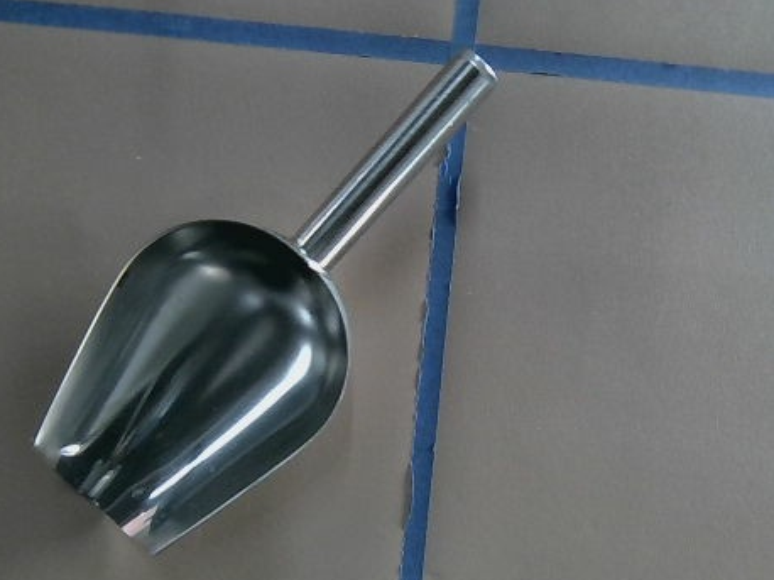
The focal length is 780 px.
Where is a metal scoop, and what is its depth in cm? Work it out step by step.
Pixel: (201, 394)
Opposite edges: (90, 501), (476, 54)
Size in pixels = √((476 - 90)² + (501 - 54)²) = 591 px
Physical size ≈ 23.3 cm
Depth = focal length × physical size / size in pixels = 780 × 23.3 / 591 = 30.8 cm
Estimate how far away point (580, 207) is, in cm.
33.7
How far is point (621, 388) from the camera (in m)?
0.343
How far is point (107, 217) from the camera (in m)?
0.335
